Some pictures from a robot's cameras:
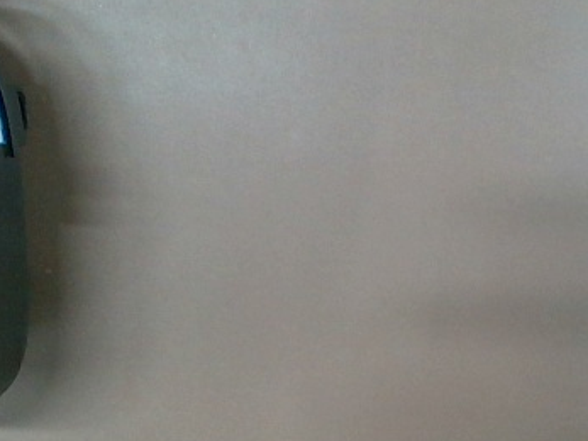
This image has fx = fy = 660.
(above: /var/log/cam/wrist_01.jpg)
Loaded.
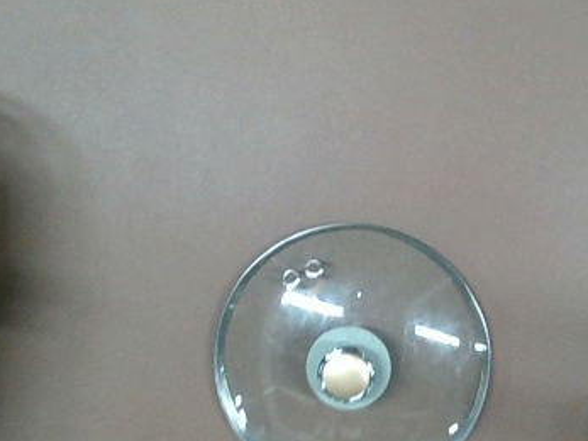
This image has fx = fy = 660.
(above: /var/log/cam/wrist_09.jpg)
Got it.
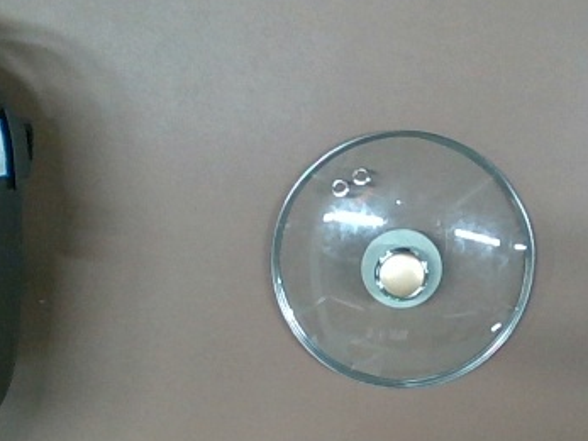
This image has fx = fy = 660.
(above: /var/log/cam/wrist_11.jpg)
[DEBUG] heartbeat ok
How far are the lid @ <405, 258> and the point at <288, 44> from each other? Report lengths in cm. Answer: 21.3 cm.
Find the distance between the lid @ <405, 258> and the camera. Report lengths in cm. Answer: 54.8 cm.
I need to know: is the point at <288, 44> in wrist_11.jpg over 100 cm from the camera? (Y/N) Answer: N.
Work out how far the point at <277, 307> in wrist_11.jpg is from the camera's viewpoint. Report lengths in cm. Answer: 61.9 cm.
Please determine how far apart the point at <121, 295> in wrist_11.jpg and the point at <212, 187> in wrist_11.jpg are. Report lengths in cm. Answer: 13.6 cm.
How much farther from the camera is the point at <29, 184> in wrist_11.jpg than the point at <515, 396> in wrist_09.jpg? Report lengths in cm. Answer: 8.8 cm.
